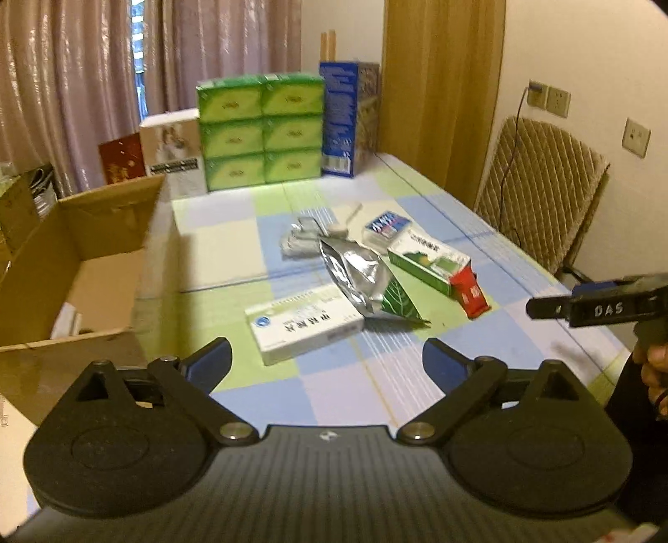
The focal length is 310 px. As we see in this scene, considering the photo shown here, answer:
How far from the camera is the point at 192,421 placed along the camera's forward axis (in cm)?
6.4

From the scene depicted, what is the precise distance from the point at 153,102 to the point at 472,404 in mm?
1581

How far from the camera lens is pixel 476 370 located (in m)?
0.08

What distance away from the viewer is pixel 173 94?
1173mm

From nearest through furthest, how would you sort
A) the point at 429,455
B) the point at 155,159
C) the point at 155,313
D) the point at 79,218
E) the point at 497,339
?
the point at 429,455, the point at 155,313, the point at 497,339, the point at 79,218, the point at 155,159

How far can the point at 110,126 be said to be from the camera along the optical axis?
45.27 inches

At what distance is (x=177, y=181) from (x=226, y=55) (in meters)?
1.02

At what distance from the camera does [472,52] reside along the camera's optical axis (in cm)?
75.8

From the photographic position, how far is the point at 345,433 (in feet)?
0.20

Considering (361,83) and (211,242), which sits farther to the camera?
(361,83)

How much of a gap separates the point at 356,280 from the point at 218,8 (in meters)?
1.48

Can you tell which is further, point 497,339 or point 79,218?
point 79,218

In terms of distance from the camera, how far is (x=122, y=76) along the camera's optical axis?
1026 millimetres

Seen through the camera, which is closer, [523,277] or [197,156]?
[523,277]

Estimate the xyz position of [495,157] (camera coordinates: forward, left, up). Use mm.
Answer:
(919, -580, 370)

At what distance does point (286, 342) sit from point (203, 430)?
25.9 cm

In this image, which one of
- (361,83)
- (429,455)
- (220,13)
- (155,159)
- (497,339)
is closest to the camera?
(429,455)

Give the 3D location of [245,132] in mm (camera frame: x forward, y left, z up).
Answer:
(589, 171, 275)

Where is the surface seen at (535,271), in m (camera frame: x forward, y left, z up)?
(0.454, -0.362, -0.012)

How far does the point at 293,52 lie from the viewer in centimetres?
128.6

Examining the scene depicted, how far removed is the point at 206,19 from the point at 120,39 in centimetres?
42.9

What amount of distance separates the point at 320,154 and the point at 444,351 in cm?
63.3

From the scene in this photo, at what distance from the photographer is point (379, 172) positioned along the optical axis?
2.498 ft
